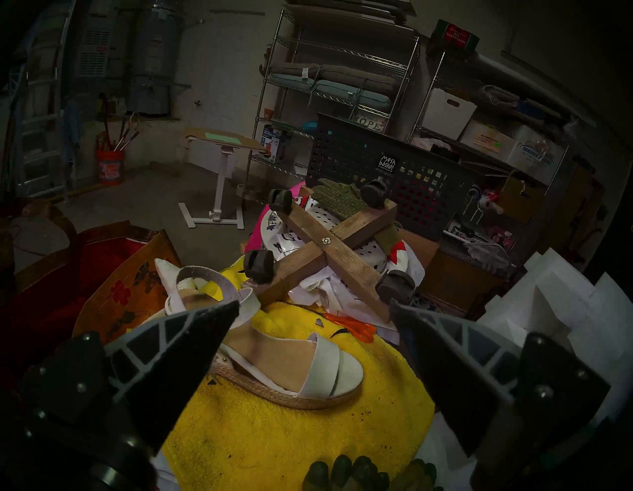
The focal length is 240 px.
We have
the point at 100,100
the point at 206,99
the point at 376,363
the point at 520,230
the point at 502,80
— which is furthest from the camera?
the point at 206,99

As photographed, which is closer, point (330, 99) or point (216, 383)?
point (216, 383)

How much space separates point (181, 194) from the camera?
2391 mm

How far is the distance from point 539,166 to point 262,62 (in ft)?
8.997

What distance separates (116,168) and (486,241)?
134.20 inches

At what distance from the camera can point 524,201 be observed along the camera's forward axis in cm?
161.2

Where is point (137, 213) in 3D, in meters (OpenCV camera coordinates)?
(-1.508, -0.224, 1.910)

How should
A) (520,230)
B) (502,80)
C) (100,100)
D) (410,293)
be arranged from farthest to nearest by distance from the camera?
1. (100,100)
2. (520,230)
3. (502,80)
4. (410,293)

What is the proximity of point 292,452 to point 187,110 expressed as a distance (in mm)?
3684

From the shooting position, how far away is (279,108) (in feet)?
7.900

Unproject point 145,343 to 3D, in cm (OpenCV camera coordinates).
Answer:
(-5.0, 3.1, 6.5)

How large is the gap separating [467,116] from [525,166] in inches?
23.37

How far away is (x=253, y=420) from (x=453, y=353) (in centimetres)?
24.3

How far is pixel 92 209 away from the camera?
1744mm

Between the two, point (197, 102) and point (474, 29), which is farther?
point (197, 102)

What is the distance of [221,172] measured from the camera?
6.565 feet

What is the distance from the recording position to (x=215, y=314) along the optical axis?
0.299ft

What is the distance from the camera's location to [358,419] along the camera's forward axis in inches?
10.04

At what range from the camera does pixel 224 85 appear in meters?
2.608

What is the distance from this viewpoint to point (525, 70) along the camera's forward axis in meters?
1.497

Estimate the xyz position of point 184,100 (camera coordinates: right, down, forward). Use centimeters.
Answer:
(-167.9, -181.1, 286.6)

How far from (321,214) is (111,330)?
1.404ft
